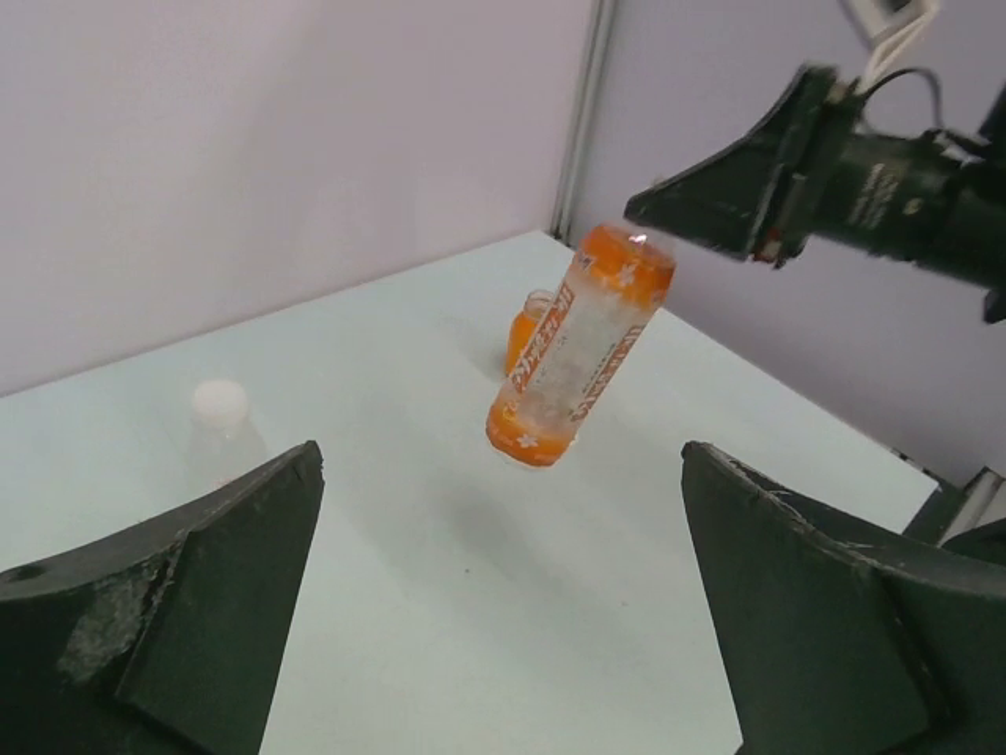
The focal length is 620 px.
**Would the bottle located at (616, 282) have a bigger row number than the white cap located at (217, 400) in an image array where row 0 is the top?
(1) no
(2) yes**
1

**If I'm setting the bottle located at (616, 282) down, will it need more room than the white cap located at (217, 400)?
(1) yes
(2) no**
1

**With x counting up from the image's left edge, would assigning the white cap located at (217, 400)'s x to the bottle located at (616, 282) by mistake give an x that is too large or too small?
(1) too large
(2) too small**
2

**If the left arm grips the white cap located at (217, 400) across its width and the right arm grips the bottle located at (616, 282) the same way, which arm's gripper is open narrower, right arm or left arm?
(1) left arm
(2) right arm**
1

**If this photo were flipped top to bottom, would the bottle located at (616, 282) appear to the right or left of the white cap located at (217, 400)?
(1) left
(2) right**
2

